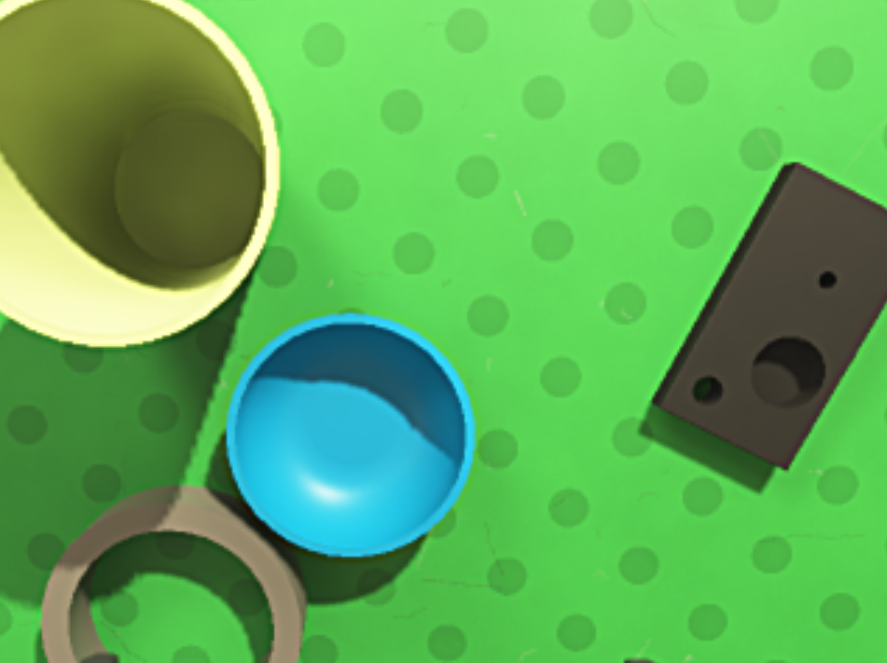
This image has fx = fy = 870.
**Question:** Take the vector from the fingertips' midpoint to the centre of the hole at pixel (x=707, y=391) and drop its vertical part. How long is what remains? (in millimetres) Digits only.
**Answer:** 119

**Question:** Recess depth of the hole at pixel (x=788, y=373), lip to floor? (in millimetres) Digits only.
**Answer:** 11

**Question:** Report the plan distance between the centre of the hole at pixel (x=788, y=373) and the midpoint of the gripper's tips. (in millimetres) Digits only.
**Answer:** 147

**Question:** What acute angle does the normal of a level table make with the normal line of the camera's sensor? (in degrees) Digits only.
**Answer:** 7

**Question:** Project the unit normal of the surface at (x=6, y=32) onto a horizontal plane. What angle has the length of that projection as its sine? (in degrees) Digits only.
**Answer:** 81

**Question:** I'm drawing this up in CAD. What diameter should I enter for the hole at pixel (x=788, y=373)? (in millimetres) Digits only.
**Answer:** 27

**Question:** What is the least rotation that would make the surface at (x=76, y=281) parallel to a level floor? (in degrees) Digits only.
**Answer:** 83

